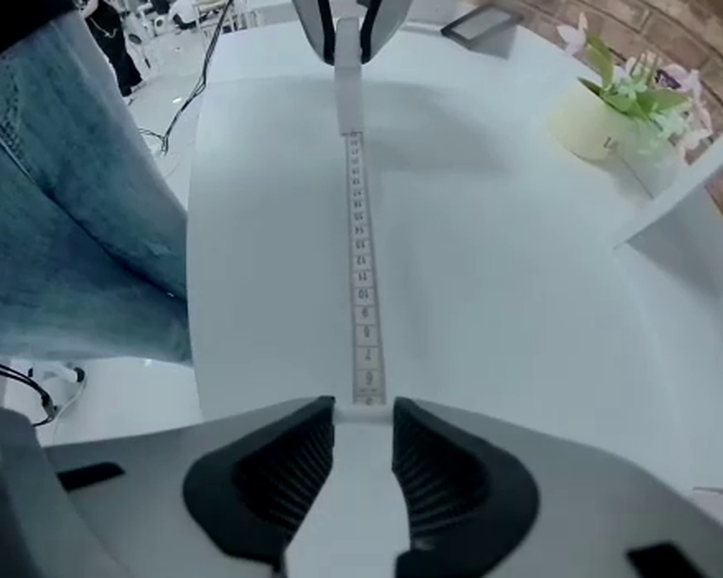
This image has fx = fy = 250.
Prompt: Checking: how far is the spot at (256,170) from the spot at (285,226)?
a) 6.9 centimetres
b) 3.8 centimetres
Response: a

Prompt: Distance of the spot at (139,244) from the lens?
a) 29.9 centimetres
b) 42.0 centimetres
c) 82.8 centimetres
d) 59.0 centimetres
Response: a

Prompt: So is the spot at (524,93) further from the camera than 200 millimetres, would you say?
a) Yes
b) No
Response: a

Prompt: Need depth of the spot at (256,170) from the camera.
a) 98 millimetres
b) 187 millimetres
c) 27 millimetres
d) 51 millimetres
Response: b

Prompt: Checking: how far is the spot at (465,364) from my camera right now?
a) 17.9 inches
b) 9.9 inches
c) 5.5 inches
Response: c

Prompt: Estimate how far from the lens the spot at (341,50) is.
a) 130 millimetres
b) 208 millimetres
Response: a

